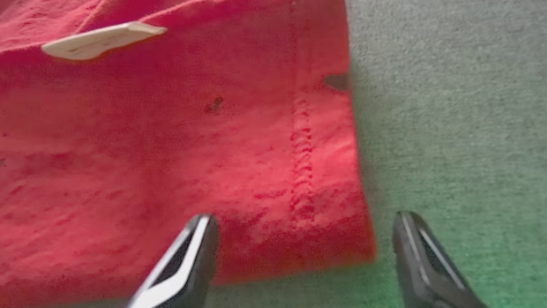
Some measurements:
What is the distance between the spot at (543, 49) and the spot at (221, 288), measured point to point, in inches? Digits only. 4.6
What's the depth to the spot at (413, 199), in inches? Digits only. 4.5
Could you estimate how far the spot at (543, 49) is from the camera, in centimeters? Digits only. 12.9
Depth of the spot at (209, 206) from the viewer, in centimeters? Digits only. 12.2
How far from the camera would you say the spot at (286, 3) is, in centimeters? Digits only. 14.8
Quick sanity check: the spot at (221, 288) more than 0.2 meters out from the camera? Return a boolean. false
